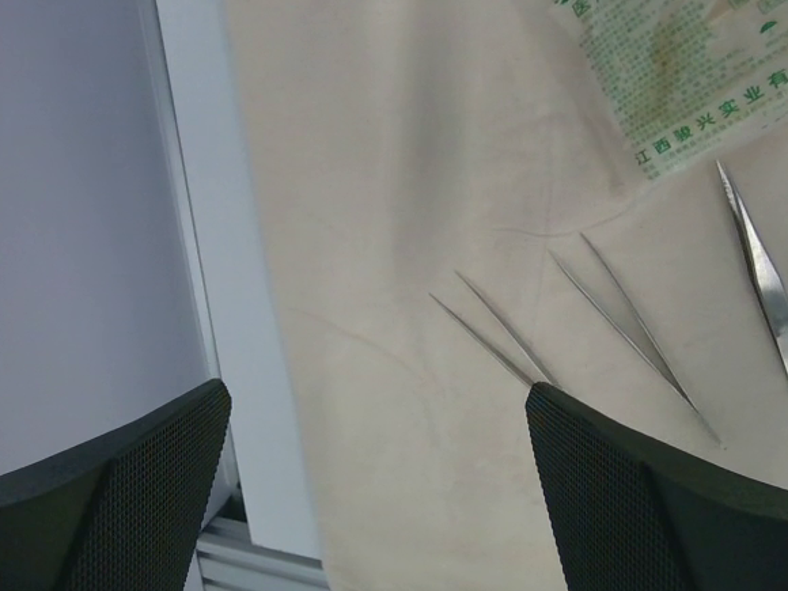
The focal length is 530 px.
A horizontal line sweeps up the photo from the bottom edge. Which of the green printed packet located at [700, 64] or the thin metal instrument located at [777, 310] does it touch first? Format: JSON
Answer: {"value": "the thin metal instrument"}
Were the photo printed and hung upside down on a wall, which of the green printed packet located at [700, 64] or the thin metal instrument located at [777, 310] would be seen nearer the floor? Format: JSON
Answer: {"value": "the green printed packet"}
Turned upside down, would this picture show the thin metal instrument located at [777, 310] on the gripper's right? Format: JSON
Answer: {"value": "no"}
